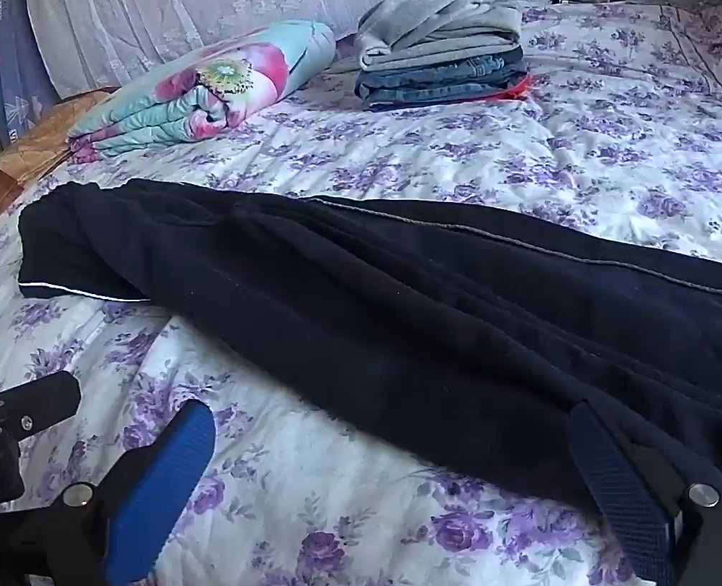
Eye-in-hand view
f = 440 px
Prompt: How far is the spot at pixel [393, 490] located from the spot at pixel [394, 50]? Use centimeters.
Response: 57.5 centimeters

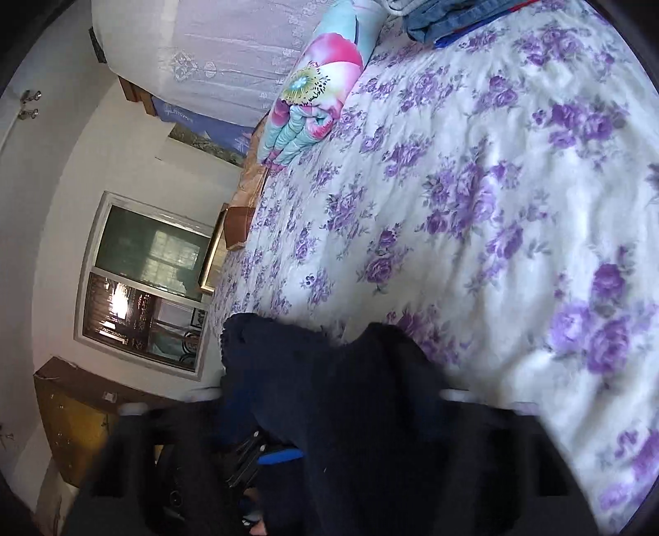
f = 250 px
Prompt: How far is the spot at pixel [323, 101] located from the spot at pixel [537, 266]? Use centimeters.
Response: 38.2 centimeters

